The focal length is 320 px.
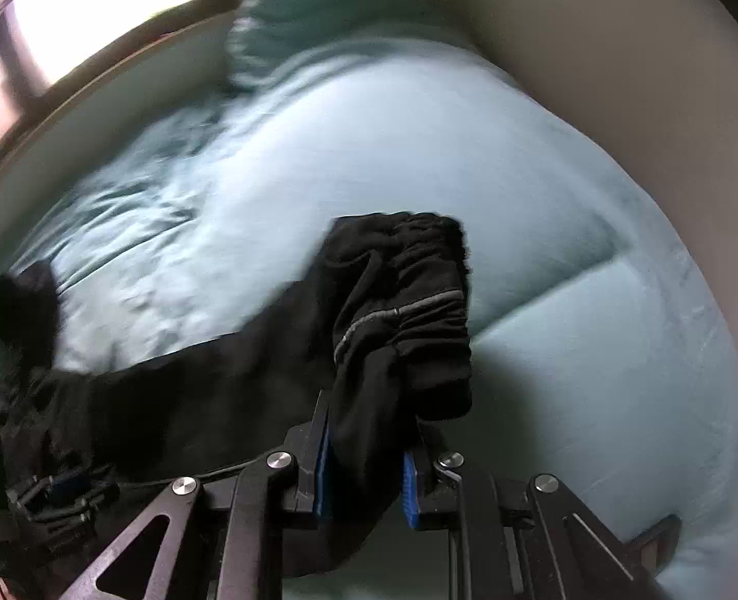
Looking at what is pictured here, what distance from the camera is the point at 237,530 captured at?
48 millimetres

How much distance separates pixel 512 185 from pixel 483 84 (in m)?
0.12

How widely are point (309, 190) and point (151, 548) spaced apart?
9.54 inches

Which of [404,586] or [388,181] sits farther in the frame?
[388,181]

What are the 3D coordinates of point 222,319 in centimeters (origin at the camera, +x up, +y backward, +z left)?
(-1.6, -26.2, 13.0)

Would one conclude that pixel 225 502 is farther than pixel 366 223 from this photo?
No

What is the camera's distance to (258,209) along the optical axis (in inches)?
10.52

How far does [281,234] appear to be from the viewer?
241 mm

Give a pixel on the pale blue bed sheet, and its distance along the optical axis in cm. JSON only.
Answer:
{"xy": [274, 192], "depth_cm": 26.1}

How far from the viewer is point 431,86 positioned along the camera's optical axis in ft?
0.74

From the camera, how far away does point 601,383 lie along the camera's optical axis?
0.395 ft

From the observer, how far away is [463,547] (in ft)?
0.15

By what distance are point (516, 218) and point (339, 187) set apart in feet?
0.41

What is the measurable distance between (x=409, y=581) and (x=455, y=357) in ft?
0.50

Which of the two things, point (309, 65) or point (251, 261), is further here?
point (309, 65)

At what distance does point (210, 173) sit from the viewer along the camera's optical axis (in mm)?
385

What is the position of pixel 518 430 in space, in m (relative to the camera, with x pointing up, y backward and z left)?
(-0.061, -0.130, -0.071)

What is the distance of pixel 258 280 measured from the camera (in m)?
0.24
